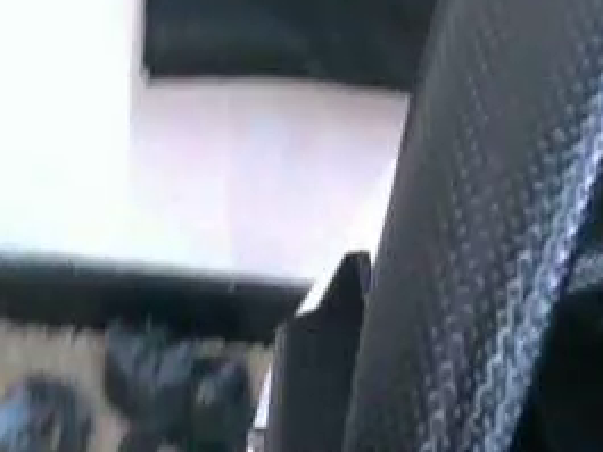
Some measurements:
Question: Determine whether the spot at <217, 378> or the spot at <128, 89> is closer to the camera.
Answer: The spot at <128, 89>

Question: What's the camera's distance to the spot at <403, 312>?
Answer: 3.6 in

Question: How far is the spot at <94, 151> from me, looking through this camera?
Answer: 16.9 in

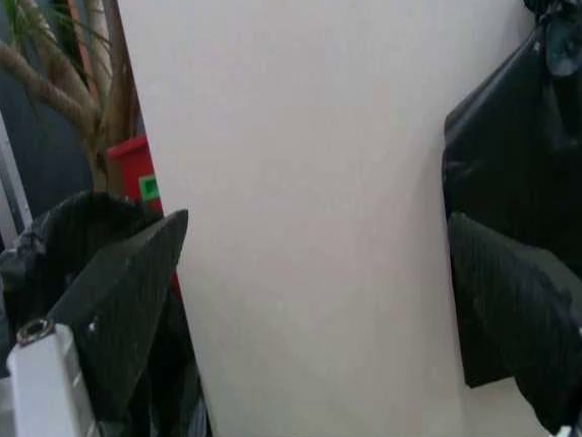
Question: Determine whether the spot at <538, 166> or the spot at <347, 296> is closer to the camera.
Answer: The spot at <538, 166>

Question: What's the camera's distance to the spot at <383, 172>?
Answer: 18.6 in

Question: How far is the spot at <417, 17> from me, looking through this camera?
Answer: 16.8 in

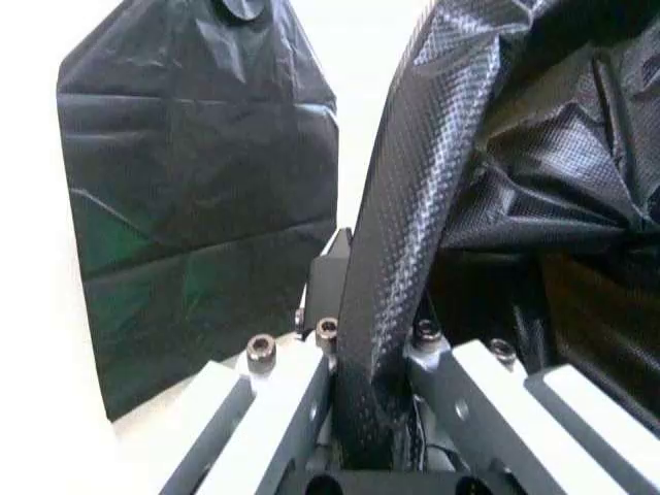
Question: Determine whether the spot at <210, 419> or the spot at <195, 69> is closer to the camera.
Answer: The spot at <210, 419>

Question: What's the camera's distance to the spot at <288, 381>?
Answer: 3.1 in

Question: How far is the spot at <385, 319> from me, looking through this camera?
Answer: 3.4 in

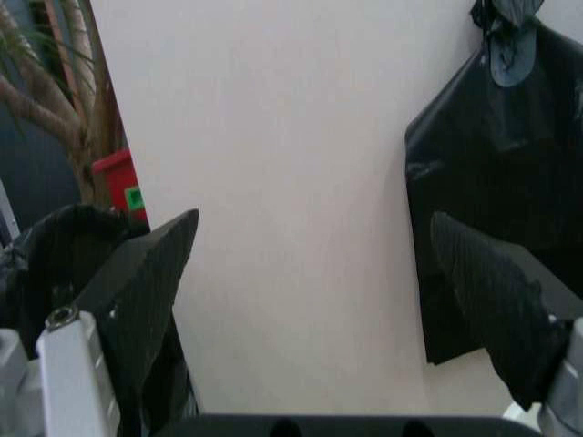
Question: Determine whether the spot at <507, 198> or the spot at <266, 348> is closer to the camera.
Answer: The spot at <507, 198>

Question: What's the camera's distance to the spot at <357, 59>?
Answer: 16.9 in

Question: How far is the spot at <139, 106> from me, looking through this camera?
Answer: 18.6 in

